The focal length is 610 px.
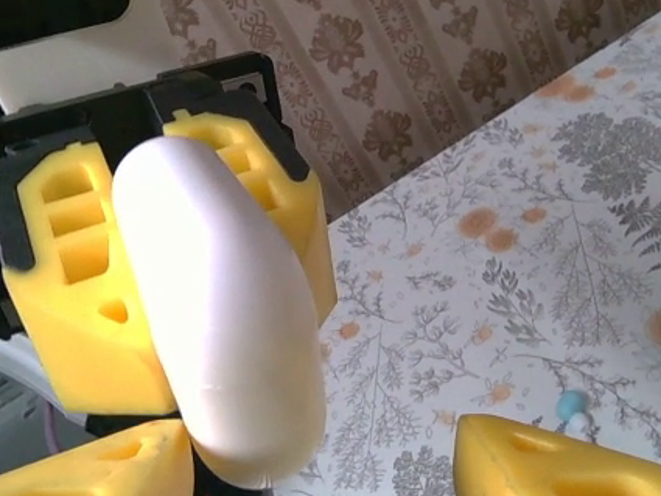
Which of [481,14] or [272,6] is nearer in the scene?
[272,6]

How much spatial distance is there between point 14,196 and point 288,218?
5.8 centimetres

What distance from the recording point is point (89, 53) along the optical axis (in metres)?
0.150

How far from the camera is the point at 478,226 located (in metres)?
0.595

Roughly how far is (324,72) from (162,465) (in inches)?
26.53

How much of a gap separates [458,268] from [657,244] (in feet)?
0.544

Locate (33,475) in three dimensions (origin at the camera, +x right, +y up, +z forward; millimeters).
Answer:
(-36, -27, 73)

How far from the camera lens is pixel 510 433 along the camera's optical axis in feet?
0.279

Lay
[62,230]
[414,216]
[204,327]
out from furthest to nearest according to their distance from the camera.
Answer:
1. [414,216]
2. [62,230]
3. [204,327]

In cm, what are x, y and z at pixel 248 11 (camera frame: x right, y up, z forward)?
(-9.1, 26.1, 65.4)

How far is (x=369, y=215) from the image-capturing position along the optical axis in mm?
699

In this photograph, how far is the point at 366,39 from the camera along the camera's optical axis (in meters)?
0.703

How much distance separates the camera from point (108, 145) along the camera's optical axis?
0.505ft

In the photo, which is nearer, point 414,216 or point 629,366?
point 629,366

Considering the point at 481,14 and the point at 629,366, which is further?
the point at 481,14

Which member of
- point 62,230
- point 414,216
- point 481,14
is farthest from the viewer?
point 481,14

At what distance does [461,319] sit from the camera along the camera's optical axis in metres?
0.522

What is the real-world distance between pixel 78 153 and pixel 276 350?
7.7 cm

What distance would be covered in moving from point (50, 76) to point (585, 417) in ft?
1.248

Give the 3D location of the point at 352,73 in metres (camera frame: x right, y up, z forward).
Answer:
(0.026, 0.209, 0.720)

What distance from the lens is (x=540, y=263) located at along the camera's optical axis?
52.2 centimetres

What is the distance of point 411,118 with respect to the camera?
769 millimetres

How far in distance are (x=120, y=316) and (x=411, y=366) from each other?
1.401 ft
